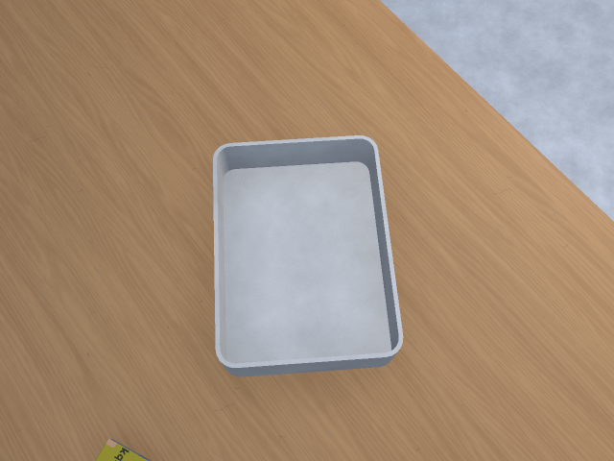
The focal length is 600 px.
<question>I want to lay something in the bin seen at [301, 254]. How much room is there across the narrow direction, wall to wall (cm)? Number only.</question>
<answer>12.5</answer>
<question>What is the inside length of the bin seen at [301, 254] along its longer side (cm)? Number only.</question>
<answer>17.2</answer>
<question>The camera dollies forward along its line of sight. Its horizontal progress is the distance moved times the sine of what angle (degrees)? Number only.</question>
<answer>22</answer>
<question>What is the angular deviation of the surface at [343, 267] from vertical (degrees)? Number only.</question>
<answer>90</answer>
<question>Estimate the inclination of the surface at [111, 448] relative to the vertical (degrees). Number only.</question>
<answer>89</answer>
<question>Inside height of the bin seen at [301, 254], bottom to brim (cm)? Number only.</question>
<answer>3.8</answer>
